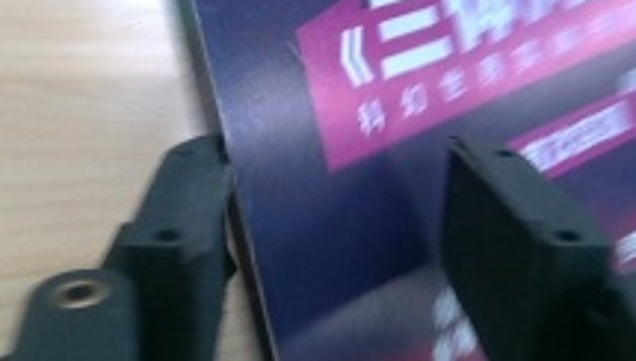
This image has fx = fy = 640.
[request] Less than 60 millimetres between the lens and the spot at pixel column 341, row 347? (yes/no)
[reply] no
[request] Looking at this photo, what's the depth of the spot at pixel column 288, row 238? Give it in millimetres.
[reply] Roughly 95 millimetres from the viewpoint.
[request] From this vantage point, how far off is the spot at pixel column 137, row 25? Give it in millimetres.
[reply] Maybe 339 millimetres.
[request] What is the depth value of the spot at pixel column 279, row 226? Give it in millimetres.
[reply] 95 millimetres, roughly.
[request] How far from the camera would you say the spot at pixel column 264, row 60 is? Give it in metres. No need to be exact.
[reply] I'd say 0.09 metres.
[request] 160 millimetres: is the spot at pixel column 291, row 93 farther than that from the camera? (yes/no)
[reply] no
